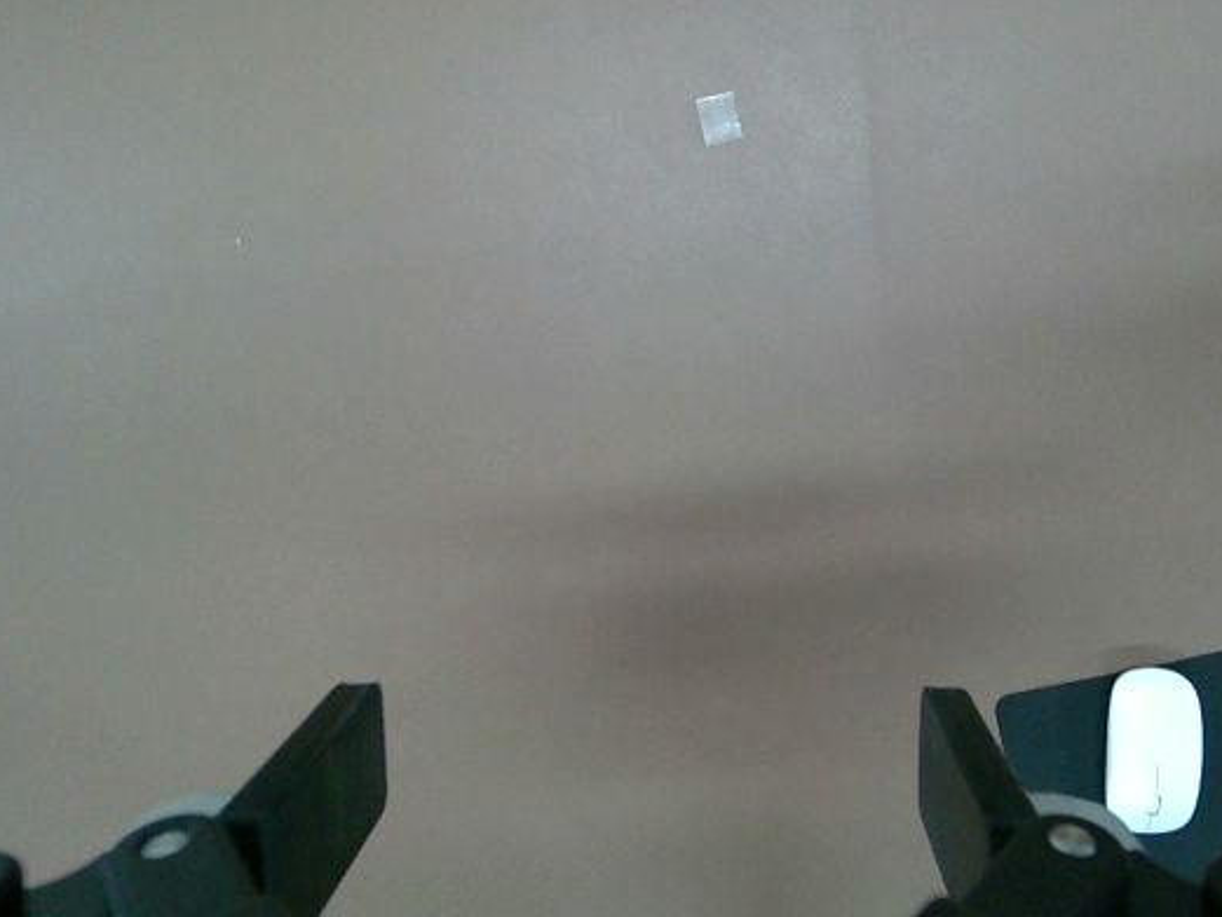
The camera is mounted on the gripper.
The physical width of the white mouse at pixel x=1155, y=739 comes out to 2.3 inches.
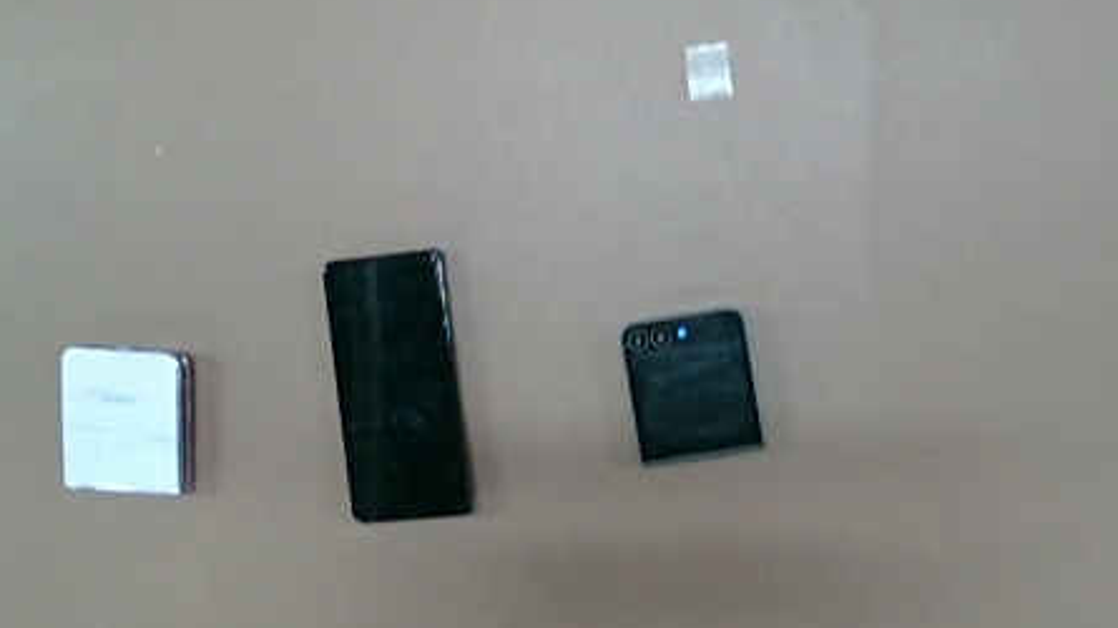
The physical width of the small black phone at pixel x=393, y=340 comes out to 2.9 inches.
